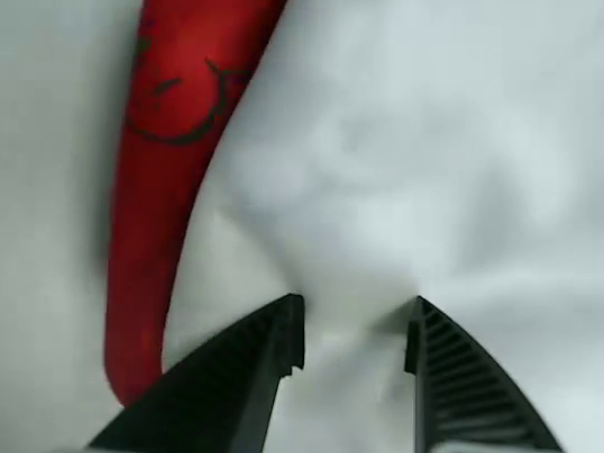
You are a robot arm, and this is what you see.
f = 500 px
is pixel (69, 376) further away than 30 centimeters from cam no
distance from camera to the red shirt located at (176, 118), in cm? 15.2 centimeters.
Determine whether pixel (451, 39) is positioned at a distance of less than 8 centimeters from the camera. no
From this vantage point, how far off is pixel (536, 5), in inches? Roughly 5.7 inches from the viewpoint.
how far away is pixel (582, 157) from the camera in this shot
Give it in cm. 15.6 centimeters from the camera.
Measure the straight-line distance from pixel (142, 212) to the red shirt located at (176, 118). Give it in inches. About 1.2 inches, straight-line.
